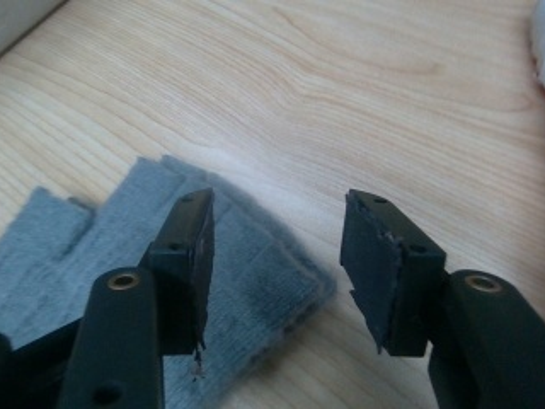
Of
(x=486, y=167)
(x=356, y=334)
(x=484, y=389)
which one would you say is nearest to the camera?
(x=484, y=389)

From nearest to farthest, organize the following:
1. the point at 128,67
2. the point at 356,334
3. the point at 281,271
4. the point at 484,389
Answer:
the point at 484,389, the point at 281,271, the point at 356,334, the point at 128,67

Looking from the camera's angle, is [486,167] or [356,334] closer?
[356,334]

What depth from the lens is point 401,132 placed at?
169 millimetres

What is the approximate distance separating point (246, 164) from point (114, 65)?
107 millimetres

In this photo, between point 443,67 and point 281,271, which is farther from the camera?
point 443,67

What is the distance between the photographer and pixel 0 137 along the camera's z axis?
0.622 feet

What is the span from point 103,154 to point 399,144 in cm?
14.0

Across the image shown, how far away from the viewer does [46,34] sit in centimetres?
22.6

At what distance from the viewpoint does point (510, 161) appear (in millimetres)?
158

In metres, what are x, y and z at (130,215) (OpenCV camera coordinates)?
(-0.057, 0.004, 0.144)

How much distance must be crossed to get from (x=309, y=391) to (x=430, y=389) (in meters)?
0.039

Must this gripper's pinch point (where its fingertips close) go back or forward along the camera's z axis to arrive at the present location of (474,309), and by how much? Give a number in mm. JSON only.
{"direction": "back", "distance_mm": 49}

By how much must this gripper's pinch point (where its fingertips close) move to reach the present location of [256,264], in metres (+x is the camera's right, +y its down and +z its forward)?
(-0.005, 0.013, 0.004)

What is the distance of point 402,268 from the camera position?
0.073 m

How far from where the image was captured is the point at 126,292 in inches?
2.50

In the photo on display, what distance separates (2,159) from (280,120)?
5.75 inches

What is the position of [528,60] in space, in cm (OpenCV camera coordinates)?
(11.9, -6.7, 18.1)

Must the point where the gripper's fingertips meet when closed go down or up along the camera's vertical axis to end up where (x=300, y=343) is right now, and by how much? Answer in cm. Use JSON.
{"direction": "down", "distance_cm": 4.3}

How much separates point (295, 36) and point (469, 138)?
103mm

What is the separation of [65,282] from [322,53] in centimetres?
16.2

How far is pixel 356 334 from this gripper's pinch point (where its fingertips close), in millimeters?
53

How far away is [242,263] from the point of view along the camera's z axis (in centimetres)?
11.9

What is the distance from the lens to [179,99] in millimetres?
190

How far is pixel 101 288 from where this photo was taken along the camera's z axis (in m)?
0.064

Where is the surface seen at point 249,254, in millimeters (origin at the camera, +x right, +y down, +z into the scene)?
(-8, 16, 120)
